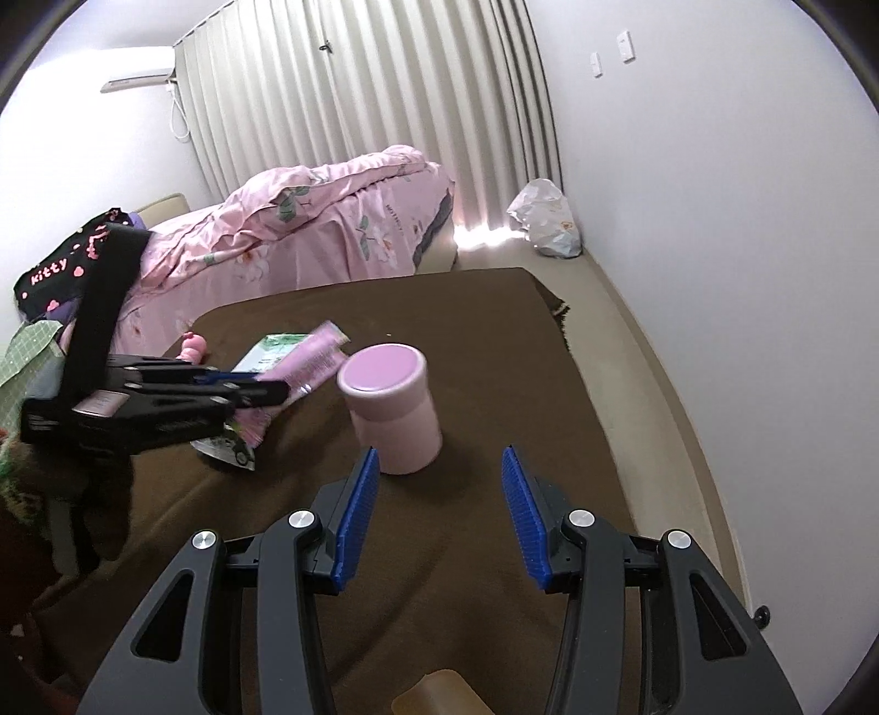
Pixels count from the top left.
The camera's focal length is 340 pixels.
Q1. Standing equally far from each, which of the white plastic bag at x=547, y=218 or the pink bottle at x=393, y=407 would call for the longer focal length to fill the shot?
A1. the pink bottle

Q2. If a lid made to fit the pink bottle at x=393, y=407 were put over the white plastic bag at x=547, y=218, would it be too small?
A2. yes

